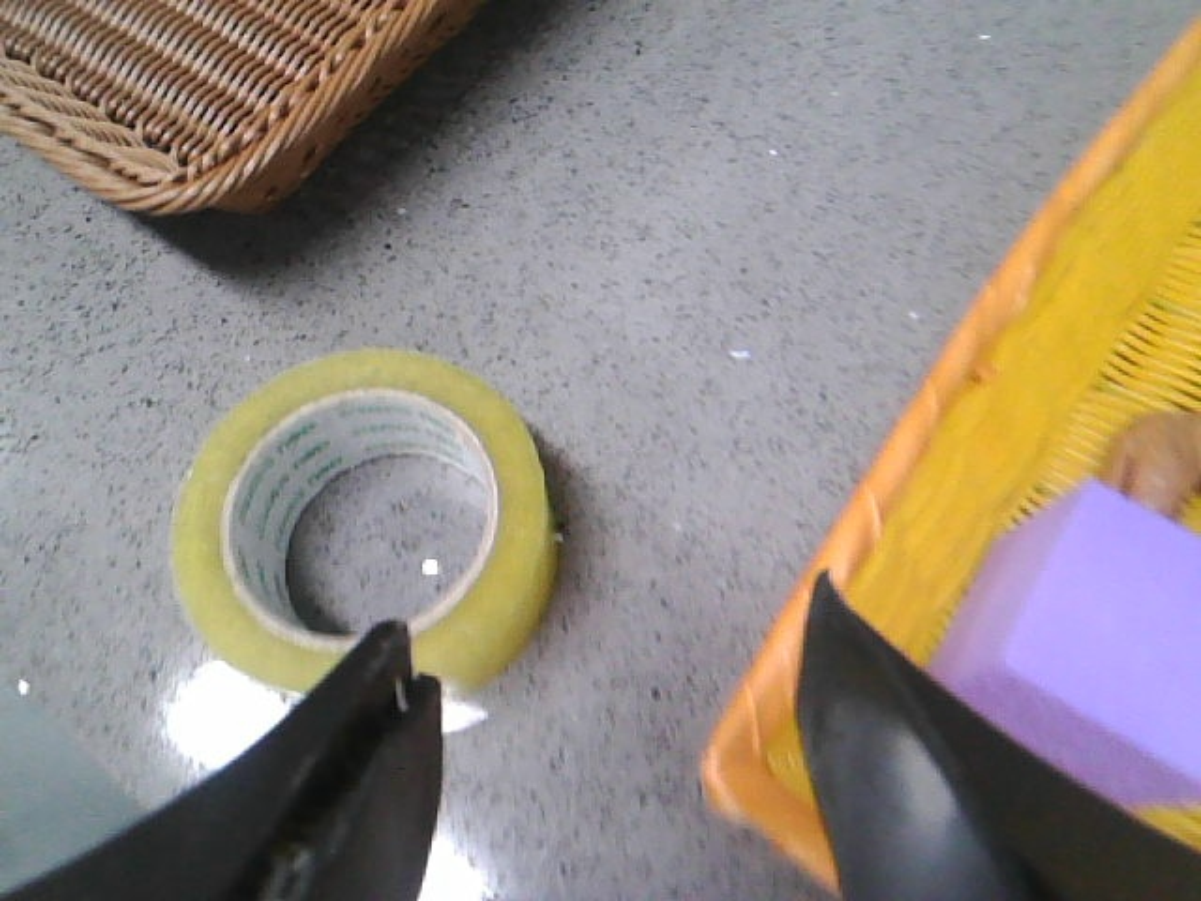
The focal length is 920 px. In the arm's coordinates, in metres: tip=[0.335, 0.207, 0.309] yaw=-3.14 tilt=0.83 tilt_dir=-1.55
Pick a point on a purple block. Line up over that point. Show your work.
Purple block: pixel (1074, 639)
Spot straight below the gripper: (628, 811)
Gap right in the image: about 0.110 m
Gap up in the image: about 0.032 m
Image right, in the arm's axes = (cos(yaw), sin(yaw)) = (cos(-3.14), sin(-3.14)) = (-1.000, -0.002)
Image up, in the arm's axes = (-sin(yaw), cos(yaw)) = (0.002, -1.000)
Move = gap right * image right + gap up * image up = 0.110 * (-1.000, -0.002) + 0.032 * (0.002, -1.000) = (-0.110, -0.032) m
Target = tip + move = (0.335, 0.207) + (-0.110, -0.032) = (0.225, 0.175) m
Length of the move = sqrt((-0.110)^2 + (-0.032)^2) = 0.115 m
Lined up before the move (within 0.02 m)? 0.115 >= 0.02, so no
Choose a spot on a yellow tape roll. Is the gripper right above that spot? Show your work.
Yellow tape roll: pixel (340, 412)
Spot straight below the gripper: (628, 811)
Gap right in the image: about -0.088 m
Gap up in the image: about 0.115 m
Image right, in the arm's axes = (cos(yaw), sin(yaw)) = (cos(-3.14), sin(-3.14)) = (-1.000, -0.002)
Image up, in the arm's axes = (-sin(yaw), cos(yaw)) = (0.002, -1.000)
Move = gap right * image right + gap up * image up = -0.088 * (-1.000, -0.002) + 0.115 * (0.002, -1.000) = (0.088, -0.115) m
Target = tip + move = (0.335, 0.207) + (0.088, -0.115) = (0.423, 0.092) m
Length of the move = sqrt(0.088^2 + (-0.115)^2) = 0.145 m
Lined up (within 0.02 m)? 0.145 >= 0.02, so no
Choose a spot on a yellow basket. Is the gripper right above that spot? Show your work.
Yellow basket: pixel (1078, 338)
Spot straight below the gripper: (628, 811)
Gap right in the image: about 0.155 m
Gap up in the image: about 0.143 m
Image right, in the arm's axes = (cos(yaw), sin(yaw)) = (cos(-3.14), sin(-3.14)) = (-1.000, -0.002)
Image up, in the arm's axes = (-sin(yaw), cos(yaw)) = (0.002, -1.000)
Move = gap right * image right + gap up * image up = 0.155 * (-1.000, -0.002) + 0.143 * (0.002, -1.000) = (-0.155, -0.143) m
Target = tip + move = (0.335, 0.207) + (-0.155, -0.143) = (0.180, 0.064) m
Length of the move = sqrt((-0.155)^2 + (-0.143)^2) = 0.211 m
Lined up (within 0.02 m)? 0.211 >= 0.02, so no
